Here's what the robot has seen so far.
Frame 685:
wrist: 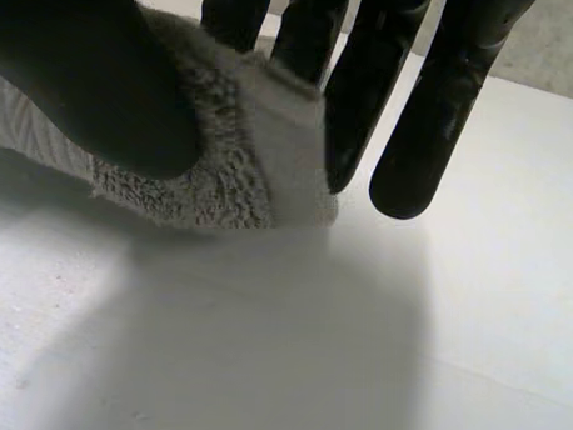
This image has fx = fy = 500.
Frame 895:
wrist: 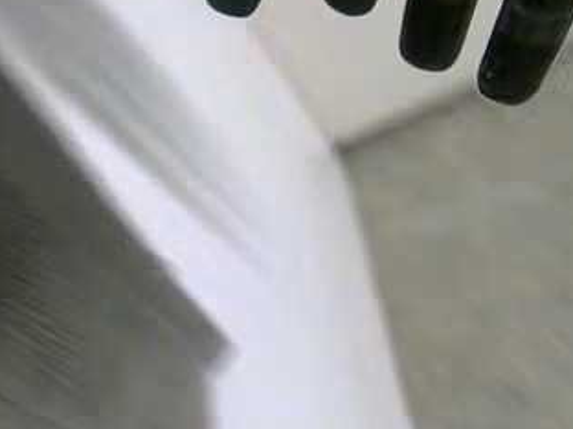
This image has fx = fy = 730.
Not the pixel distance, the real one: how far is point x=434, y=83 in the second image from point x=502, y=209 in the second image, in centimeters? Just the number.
17.0
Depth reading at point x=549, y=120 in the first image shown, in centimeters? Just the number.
51.9
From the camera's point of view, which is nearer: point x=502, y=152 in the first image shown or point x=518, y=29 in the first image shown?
point x=502, y=152 in the first image shown
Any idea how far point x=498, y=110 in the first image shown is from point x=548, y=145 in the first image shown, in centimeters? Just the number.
7.2
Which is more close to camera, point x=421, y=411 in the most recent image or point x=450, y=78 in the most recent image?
point x=421, y=411 in the most recent image
